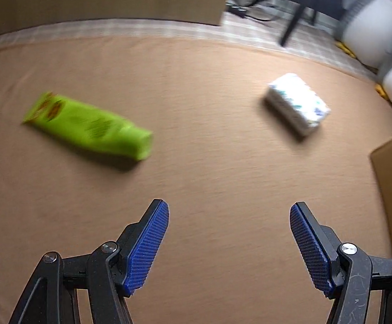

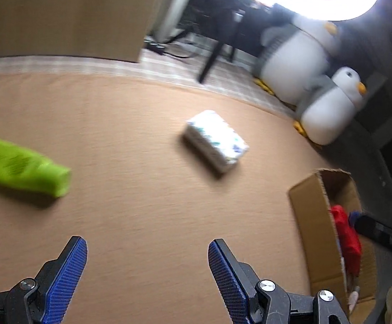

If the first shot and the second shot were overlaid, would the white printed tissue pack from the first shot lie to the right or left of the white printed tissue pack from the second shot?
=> Right
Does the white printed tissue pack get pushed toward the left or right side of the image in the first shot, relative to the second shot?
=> Right
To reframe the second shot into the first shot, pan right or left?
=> Left
